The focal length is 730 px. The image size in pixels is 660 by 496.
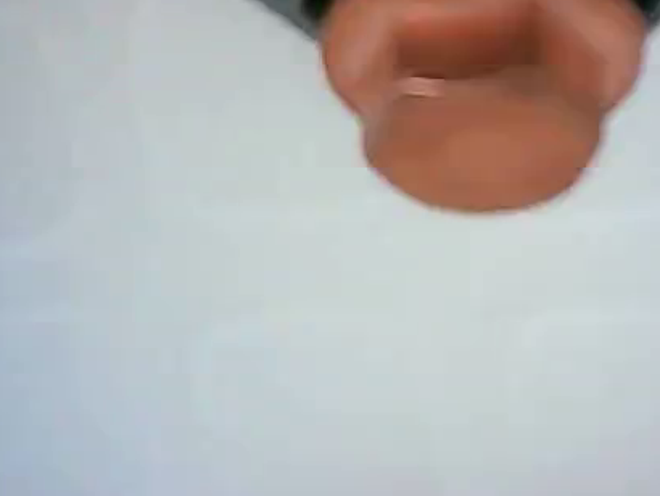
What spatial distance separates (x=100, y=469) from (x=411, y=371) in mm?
130

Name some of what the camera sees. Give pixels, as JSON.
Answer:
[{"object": "bolt", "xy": [483, 74]}]

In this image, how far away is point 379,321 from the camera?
31.6 cm

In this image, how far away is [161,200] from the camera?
316 millimetres

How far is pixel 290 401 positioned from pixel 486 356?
8.8 centimetres

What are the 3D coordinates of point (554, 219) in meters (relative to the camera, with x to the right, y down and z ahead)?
(0.105, -0.013, 0.349)

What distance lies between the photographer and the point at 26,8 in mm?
336

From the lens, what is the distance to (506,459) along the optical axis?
0.30 meters

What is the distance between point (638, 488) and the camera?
1.021 feet

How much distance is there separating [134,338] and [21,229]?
6.7 cm

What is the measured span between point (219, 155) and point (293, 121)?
1.56 inches

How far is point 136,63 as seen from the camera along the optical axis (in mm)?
336

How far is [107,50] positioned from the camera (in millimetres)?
335

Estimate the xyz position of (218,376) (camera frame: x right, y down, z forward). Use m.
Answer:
(-0.045, 0.052, 0.294)

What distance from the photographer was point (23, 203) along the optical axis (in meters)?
0.30
